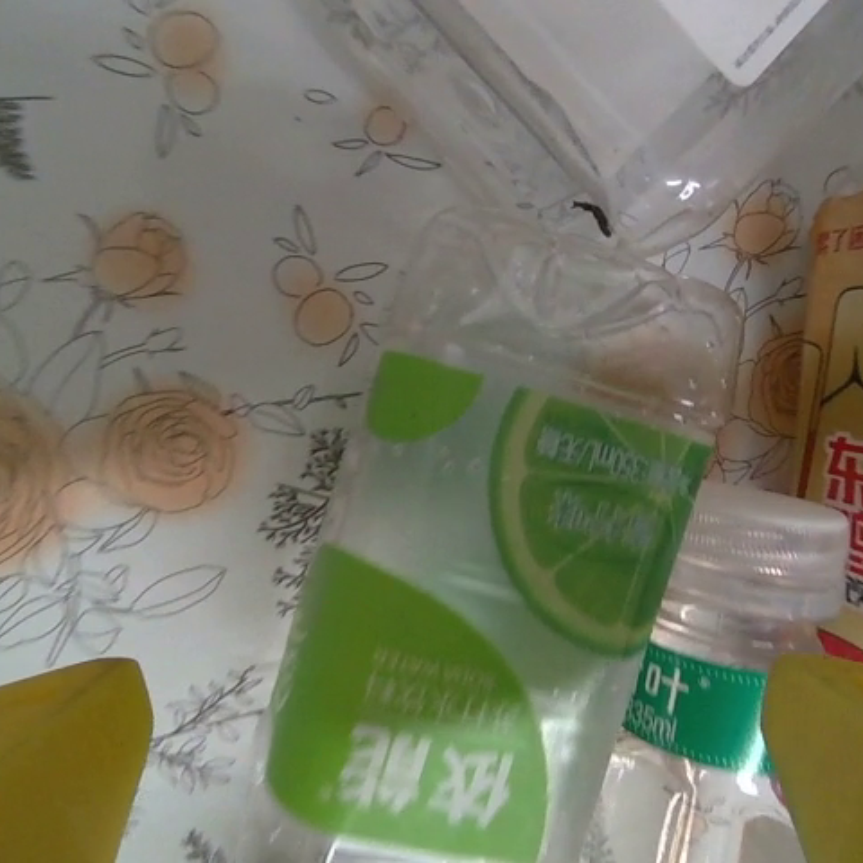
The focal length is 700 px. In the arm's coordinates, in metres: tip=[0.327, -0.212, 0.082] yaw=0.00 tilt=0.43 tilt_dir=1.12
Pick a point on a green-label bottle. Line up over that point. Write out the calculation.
Green-label bottle: pixel (475, 594)
Where the gripper would land: (445, 666)
Gap right in the picture ≈ 0.005 m
Gap up in the picture ≈ 0.010 m
Picture right, in the arm's axes = (cos(yaw), sin(yaw)) = (cos(0.00), sin(0.00)) = (1.000, 0.000)
Picture up, in the arm's axes = (-sin(yaw), cos(yaw)) = (0.000, 1.000)
Move = gap right × picture right + gap up × picture up = 0.005 × (1.000, 0.000) + 0.010 × (0.000, 1.000) = (0.005, 0.010) m
Goal = tip + move = (0.327, -0.212) + (0.005, 0.010) = (0.332, -0.202) m
Distance to move = √(0.005² + 0.010²) = 0.011 m
Lined up to begin with (within 0.02 m)? 0.011 < 0.02, so yes
